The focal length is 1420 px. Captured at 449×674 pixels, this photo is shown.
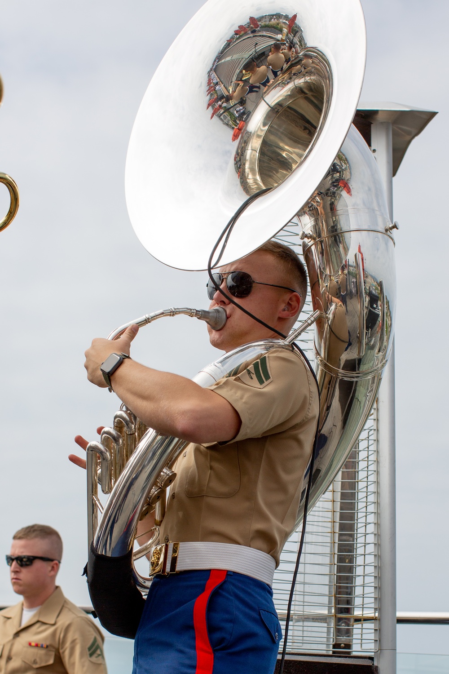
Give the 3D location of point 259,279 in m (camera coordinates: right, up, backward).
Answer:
(0.10, 0.16, -3.93)

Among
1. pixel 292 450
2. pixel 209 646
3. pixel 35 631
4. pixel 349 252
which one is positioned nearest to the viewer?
pixel 209 646

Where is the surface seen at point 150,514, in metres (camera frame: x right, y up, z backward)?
(-0.21, -0.51, -4.10)

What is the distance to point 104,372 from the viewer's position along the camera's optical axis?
3316 mm

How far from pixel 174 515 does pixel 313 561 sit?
85.0 inches

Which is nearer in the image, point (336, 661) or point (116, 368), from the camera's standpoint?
point (116, 368)

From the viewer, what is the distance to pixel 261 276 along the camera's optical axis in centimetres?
394

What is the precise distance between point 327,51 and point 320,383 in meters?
1.06

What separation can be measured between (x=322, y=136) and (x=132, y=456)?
37.2 inches

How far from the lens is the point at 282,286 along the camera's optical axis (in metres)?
3.98

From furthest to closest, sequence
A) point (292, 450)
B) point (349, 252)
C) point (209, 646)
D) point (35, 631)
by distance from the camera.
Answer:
point (35, 631)
point (349, 252)
point (292, 450)
point (209, 646)

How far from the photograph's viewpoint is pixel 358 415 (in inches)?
177

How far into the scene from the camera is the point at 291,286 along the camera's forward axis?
159 inches

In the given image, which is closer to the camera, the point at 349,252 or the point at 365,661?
the point at 349,252

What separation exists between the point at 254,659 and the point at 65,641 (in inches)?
130

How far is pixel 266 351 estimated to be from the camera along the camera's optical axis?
11.6 ft

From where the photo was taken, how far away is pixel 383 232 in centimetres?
427

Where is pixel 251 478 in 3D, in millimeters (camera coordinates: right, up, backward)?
(63, -329, -3311)

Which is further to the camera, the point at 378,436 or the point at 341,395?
the point at 378,436

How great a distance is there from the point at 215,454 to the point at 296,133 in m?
1.40

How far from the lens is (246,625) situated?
120 inches

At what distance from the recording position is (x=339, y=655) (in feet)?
16.9

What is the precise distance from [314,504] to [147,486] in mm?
1403
